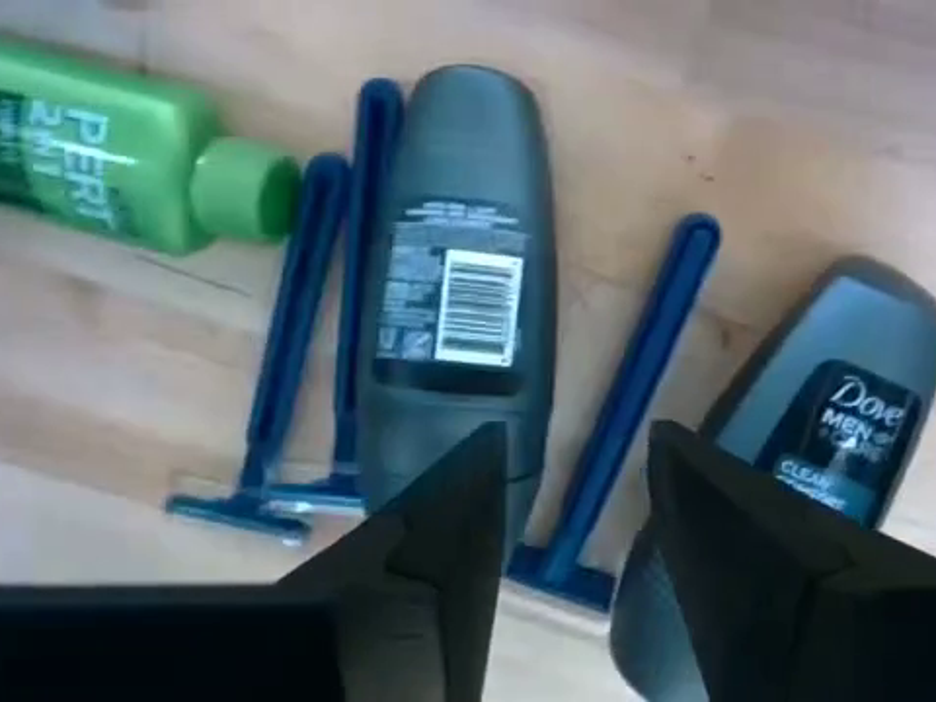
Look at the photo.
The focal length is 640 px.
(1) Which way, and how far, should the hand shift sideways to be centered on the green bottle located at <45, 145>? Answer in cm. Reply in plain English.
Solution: The left/right gap between the gripper fingers and the green bottle located at <45, 145> measures 11.4 cm to the left.
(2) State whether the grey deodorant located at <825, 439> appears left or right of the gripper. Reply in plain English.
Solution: To reach the grey deodorant located at <825, 439>, the hand has to go right.
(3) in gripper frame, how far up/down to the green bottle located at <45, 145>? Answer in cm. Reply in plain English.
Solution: The gripper's vertical error to the green bottle located at <45, 145>, expressed in its own frame, is 4.9 cm up.
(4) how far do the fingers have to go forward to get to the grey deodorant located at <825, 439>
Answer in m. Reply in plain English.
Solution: The remaining forward travel before the fingers are even with the grey deodorant located at <825, 439> is 0.021 m.
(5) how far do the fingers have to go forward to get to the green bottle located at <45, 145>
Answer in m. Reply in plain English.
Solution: The remaining forward travel before the fingers are even with the green bottle located at <45, 145> is 0.046 m.
